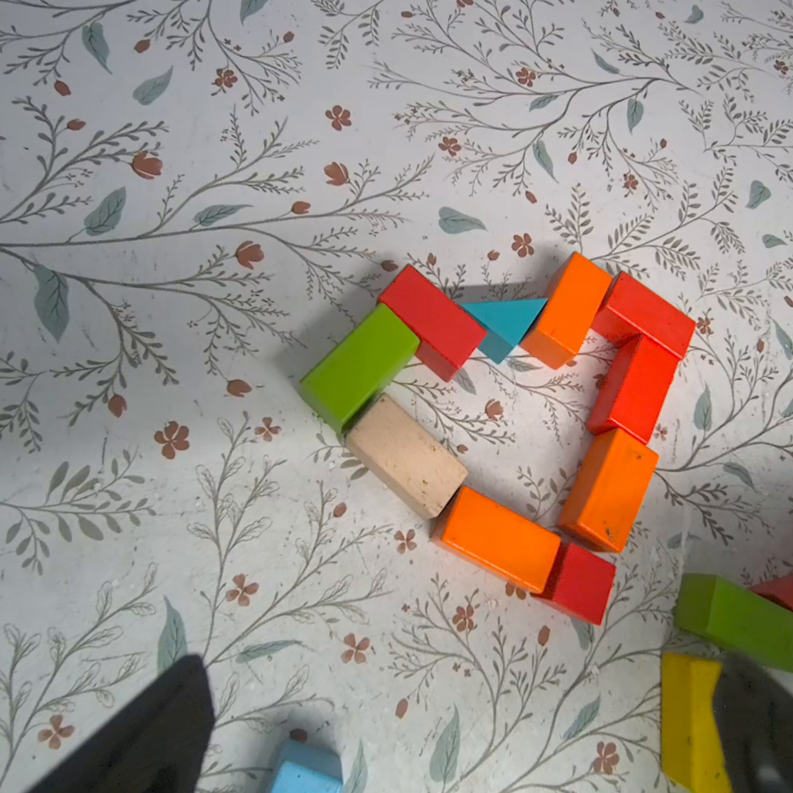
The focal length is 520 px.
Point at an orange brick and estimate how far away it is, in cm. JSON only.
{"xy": [601, 510], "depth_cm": 28.1}
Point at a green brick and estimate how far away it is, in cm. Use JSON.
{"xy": [724, 612], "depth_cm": 28.4}
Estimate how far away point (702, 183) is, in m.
0.404
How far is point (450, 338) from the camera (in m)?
0.285
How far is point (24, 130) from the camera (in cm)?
28.2
